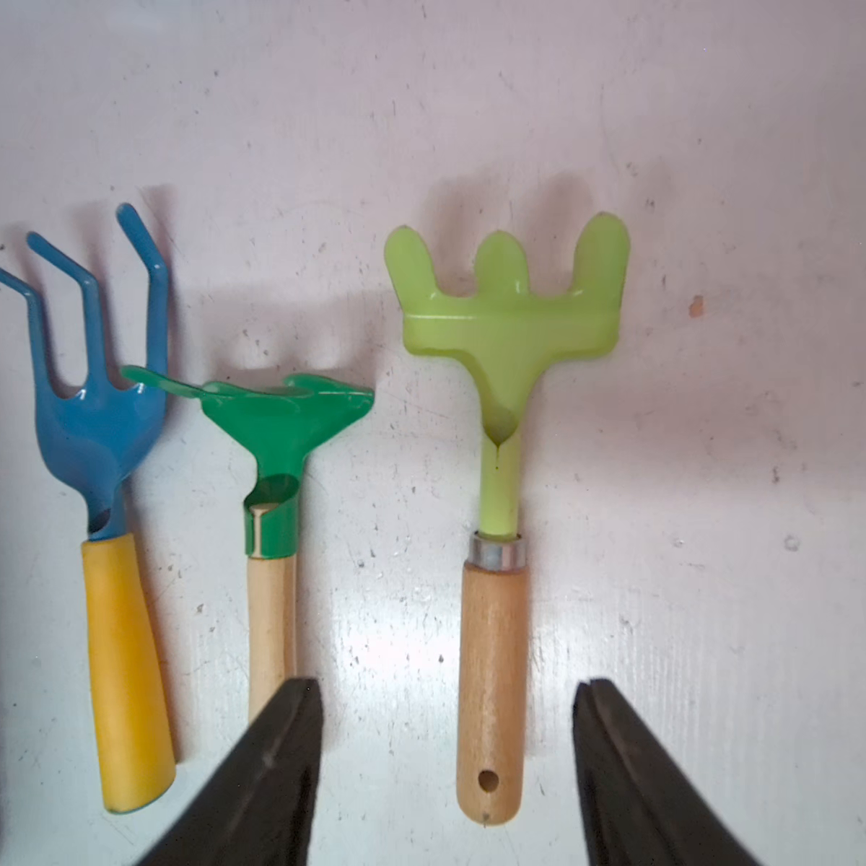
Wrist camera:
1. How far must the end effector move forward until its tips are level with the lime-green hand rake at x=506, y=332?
about 9.6 cm
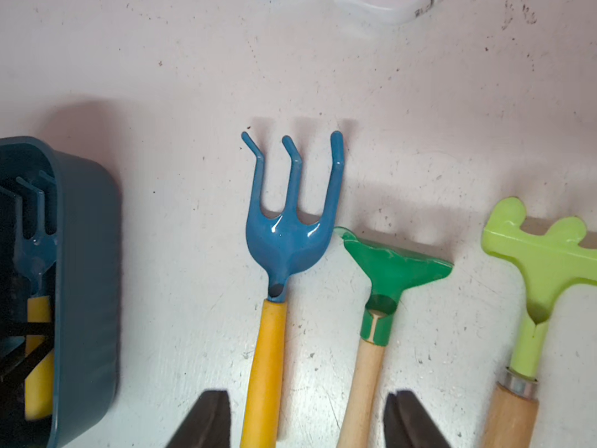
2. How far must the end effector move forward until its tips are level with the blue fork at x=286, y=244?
about 16.5 cm
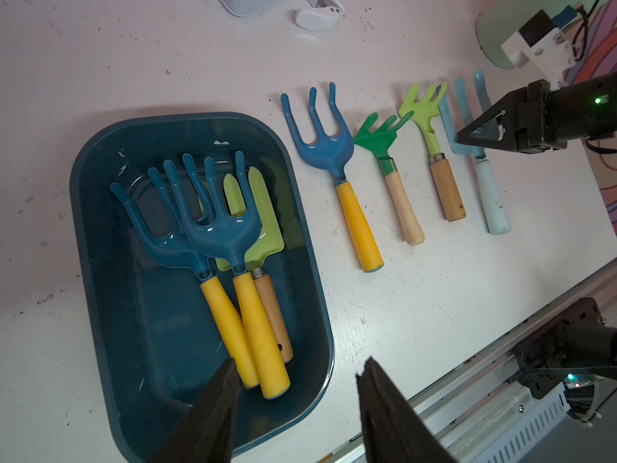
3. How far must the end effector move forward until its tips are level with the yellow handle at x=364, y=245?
about 19.4 cm
